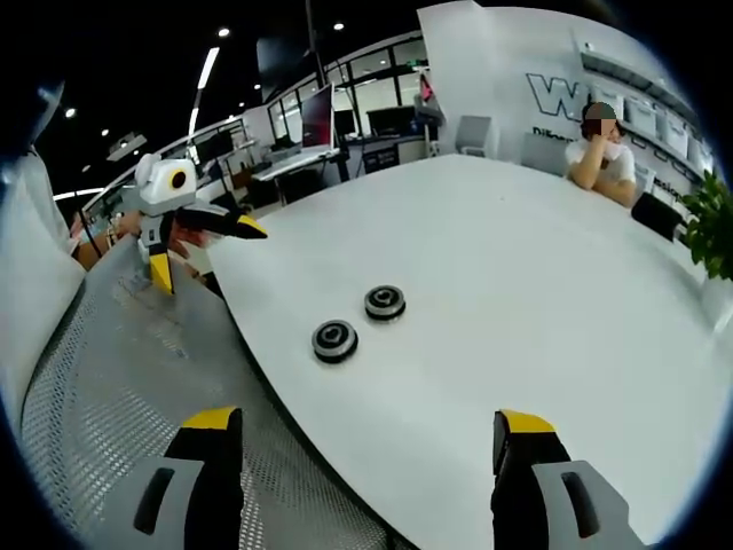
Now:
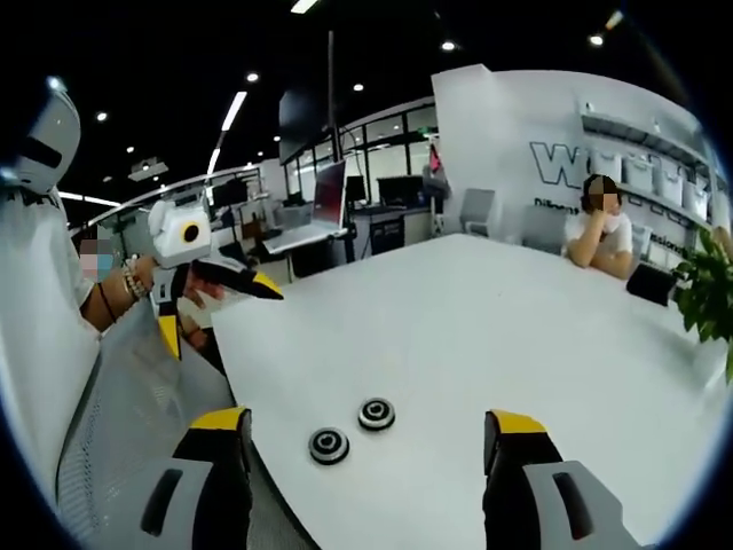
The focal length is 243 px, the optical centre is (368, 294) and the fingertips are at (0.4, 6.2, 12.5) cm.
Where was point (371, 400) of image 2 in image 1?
[378, 288]
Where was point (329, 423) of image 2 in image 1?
[333, 317]
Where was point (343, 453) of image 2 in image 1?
[350, 346]
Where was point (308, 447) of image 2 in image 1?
[311, 344]
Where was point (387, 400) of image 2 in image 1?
[396, 287]
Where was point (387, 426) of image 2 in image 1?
[397, 315]
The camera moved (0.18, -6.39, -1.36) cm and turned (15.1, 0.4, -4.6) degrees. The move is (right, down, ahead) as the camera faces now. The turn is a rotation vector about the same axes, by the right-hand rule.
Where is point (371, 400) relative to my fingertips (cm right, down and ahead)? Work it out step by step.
In image 1: (378, 288)
Lens distortion: too large to triangulate
Depth by eye ≈ 27.4 cm
Right of the camera ≈ 0.4 cm
Down from the camera ≈ 12.8 cm
From the fingertips = (right, down, depth) - fingertips = (0.4, 12.8, 27.4) - (0.4, 6.2, 12.5) = (0.0, 6.6, 14.9) cm
Between the fingers? no
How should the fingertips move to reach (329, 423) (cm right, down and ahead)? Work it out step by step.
In image 1: (333, 317)
Lens distortion: too large to triangulate
Depth by eye ≈ 26.4 cm
Right of the camera ≈ -4.8 cm
Down from the camera ≈ 15.7 cm
From the fingertips = (right, down, depth) - fingertips = (-4.8, 15.7, 26.4) - (0.4, 6.2, 12.5) = (-5.2, 9.5, 13.9) cm
Between the fingers? no
